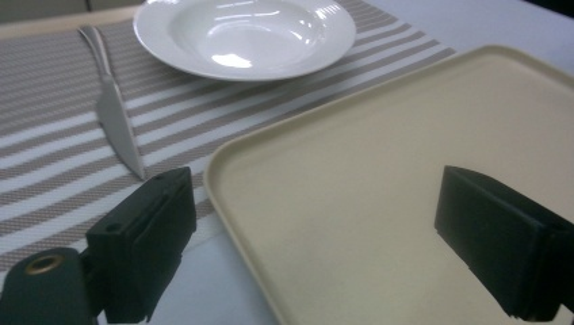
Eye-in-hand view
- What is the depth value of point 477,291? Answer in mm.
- The depth is 166 mm.
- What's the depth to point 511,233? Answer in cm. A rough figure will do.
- Point 511,233 sits about 7 cm away.
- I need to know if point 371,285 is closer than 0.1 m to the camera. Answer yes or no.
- no
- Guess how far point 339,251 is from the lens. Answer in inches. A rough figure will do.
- I'd estimate 7 in.
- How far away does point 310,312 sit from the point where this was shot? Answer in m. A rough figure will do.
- I'd estimate 0.15 m.
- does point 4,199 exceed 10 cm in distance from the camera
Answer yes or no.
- yes
